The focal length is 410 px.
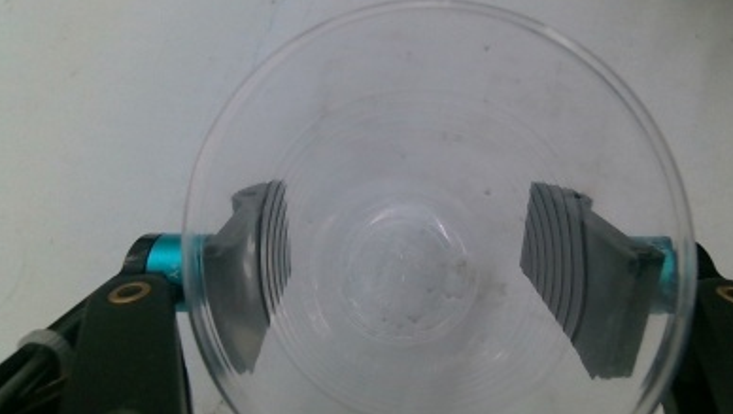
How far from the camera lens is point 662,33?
179mm

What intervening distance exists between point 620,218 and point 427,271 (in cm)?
7.8

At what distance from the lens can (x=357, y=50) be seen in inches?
7.43

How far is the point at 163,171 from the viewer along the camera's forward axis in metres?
0.181

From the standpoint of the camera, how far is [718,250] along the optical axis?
15.2cm

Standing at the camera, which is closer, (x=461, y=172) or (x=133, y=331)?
(x=133, y=331)

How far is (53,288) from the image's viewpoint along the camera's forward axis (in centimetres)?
17.1

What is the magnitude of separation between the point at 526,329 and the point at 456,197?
0.056 metres

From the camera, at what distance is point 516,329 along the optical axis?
14.5cm

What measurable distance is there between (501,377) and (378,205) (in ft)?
0.253

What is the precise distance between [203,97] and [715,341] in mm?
195

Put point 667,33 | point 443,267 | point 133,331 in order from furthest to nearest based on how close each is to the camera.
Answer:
point 667,33 > point 443,267 > point 133,331

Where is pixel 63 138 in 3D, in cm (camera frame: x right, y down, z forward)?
(-14.1, -3.2, 19.0)

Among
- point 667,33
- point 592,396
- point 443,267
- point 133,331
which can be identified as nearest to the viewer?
point 133,331

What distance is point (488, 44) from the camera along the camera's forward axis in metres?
0.184

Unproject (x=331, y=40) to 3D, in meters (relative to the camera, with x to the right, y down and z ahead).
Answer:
(-0.016, -0.078, 0.192)

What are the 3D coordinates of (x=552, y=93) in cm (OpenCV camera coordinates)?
(8.0, -4.9, 17.5)

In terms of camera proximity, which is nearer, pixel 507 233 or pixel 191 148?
pixel 507 233

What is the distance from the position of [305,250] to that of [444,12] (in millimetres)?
127

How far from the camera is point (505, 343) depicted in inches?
5.63

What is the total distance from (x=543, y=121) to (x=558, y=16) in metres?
0.055

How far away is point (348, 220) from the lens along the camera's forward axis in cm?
16.7
